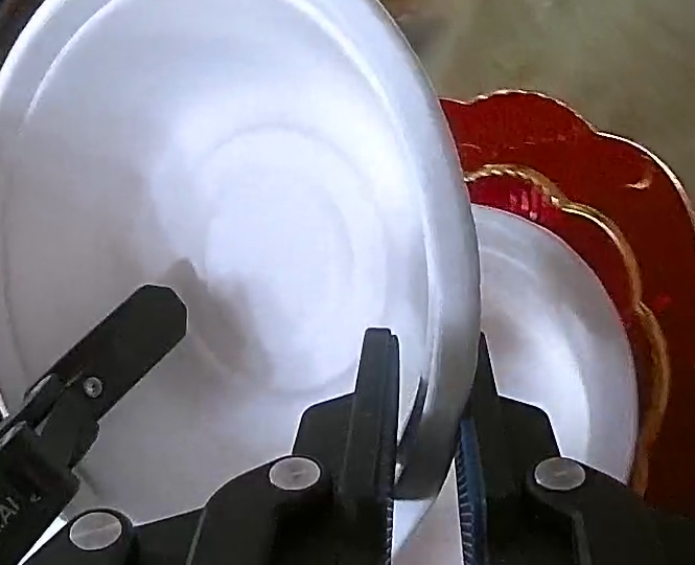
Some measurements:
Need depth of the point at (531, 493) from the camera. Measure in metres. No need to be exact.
Somewhere near 0.08 m.

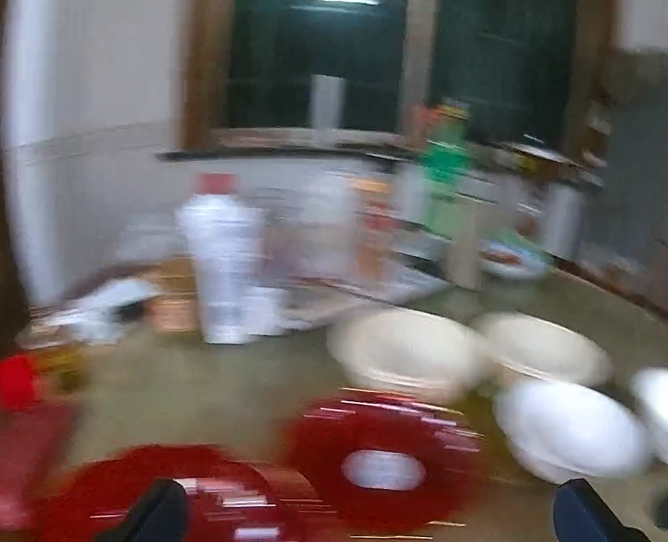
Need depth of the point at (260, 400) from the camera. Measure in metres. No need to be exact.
Somewhere near 0.45 m.

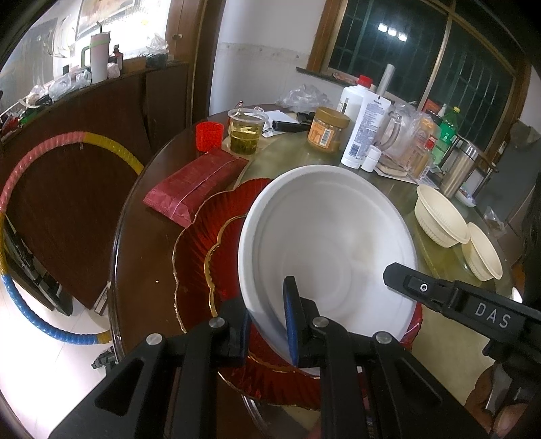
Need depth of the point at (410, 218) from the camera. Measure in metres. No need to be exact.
Somewhere near 0.33 m.

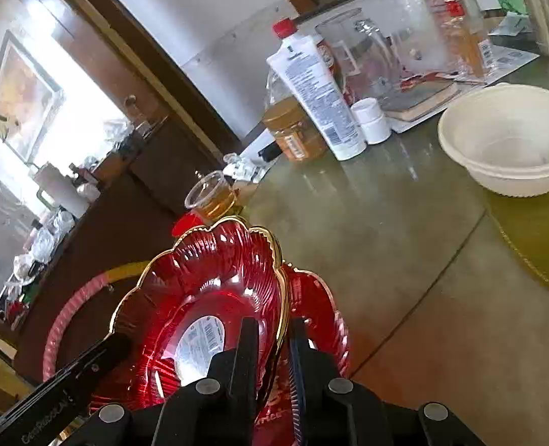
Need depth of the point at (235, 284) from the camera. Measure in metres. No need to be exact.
Somewhere near 0.18 m.

